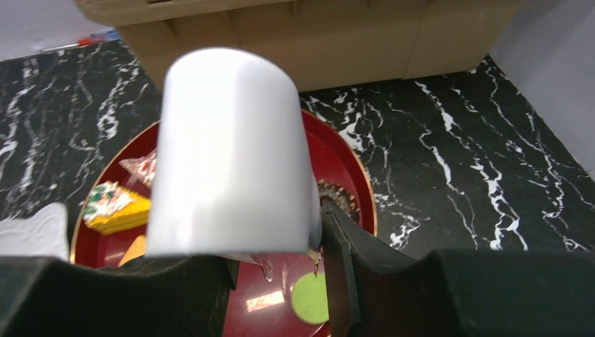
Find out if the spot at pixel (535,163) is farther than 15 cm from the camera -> yes
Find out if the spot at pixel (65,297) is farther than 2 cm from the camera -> yes
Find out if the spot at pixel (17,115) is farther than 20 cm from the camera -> yes
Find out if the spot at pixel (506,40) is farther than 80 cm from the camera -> no
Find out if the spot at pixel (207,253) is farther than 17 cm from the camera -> no
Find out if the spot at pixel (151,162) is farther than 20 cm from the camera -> yes
